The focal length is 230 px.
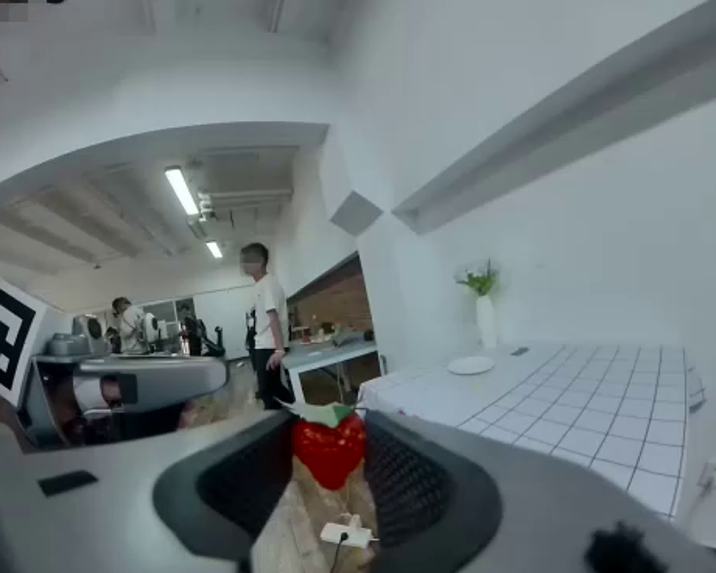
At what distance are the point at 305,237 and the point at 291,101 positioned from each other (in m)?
1.865

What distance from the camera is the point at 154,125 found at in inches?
34.73

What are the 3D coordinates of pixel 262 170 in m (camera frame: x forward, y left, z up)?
(3.066, 1.367, 1.713)

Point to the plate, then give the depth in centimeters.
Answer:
(472, 363), 75.0 centimeters

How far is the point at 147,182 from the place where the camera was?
2628mm

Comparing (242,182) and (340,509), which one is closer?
(340,509)

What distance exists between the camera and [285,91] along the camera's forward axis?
4.036ft

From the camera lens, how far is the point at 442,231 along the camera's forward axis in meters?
1.157

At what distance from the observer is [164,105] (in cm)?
90.6

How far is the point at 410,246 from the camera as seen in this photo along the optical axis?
1270 mm

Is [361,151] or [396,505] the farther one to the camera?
[361,151]

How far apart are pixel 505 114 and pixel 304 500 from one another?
1941 millimetres

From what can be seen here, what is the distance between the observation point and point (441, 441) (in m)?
0.071

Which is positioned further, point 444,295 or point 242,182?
point 242,182

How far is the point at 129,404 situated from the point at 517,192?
3.604 ft

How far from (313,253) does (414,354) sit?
1960 millimetres

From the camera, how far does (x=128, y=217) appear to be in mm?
3134

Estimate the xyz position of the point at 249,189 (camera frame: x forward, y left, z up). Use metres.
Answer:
(3.415, 1.724, 1.598)

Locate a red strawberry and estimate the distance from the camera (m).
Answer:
[329,449], 0.089 m
